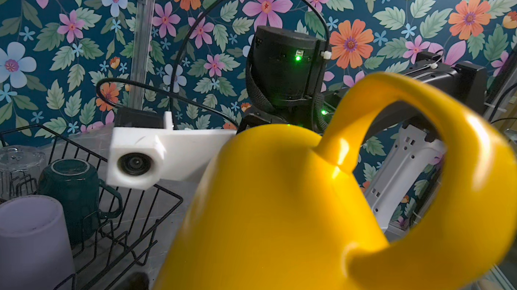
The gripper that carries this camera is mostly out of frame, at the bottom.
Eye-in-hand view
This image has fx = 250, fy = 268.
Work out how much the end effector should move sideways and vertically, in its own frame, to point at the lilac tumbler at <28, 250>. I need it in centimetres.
25 centimetres left, then 12 centimetres down
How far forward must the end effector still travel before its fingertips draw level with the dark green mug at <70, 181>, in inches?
9 inches
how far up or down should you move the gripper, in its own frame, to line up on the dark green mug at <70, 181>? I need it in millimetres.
116 millimetres down
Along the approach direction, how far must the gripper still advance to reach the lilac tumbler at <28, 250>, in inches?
5 inches
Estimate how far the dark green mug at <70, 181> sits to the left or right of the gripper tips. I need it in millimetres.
283 millimetres left
